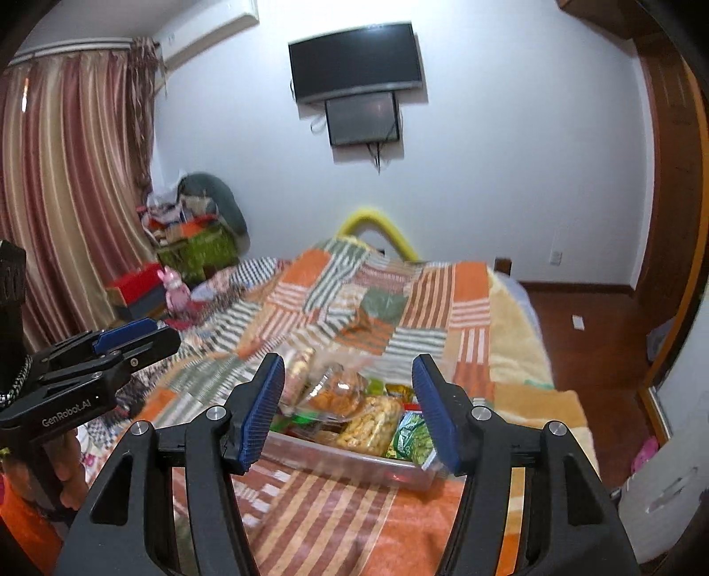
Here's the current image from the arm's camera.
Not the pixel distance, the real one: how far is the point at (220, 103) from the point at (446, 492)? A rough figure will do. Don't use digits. two thousand one hundred eighty-four millimetres
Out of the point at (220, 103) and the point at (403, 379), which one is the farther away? the point at (220, 103)
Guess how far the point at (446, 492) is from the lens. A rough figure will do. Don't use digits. two hundred twenty-nine millimetres
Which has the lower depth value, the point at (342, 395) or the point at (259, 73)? the point at (342, 395)
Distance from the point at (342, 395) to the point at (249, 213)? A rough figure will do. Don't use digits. one thousand seven hundred ninety-one millimetres
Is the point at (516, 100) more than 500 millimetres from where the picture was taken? yep
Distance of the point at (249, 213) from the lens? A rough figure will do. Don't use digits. one thousand seven hundred eighty-seven millimetres
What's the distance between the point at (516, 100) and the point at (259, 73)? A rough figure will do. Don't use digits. one thousand five hundred sixty-three millimetres
